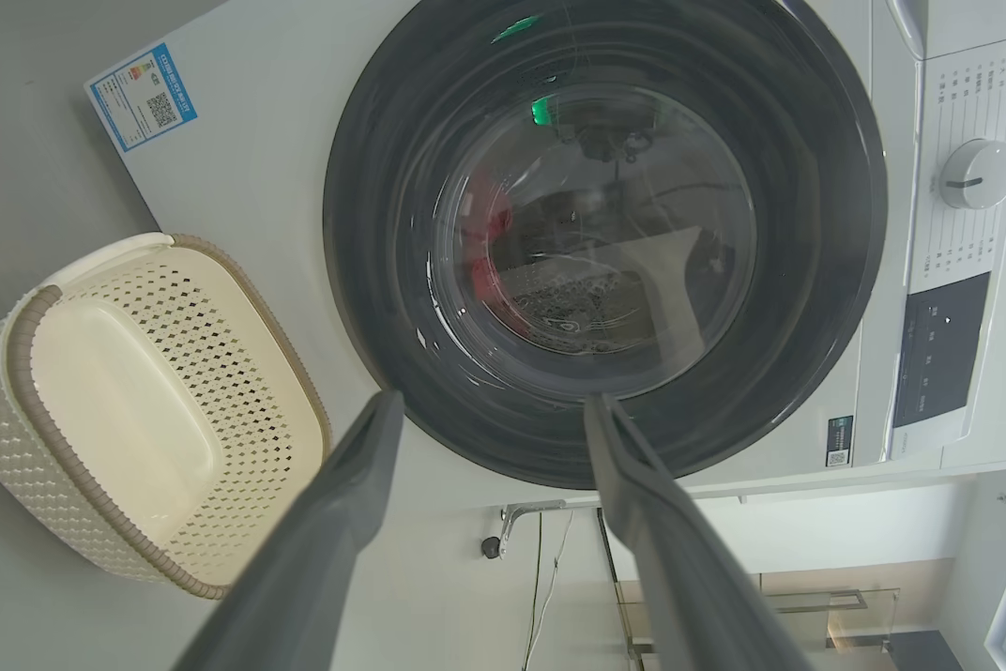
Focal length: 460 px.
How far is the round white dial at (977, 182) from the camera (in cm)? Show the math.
Real size ≈ 5.4 cm
Edges: (975, 209), (982, 139)
Size in pixels = √((982 − 975)² + (209 − 139)²) = 70 px
Distance from the camera = focal length × real size ÷ size in pixels = 460 × 5.4 ÷ 70 = 35.5 cm
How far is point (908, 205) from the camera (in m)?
0.365
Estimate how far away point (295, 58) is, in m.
0.373
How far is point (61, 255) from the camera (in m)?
0.419
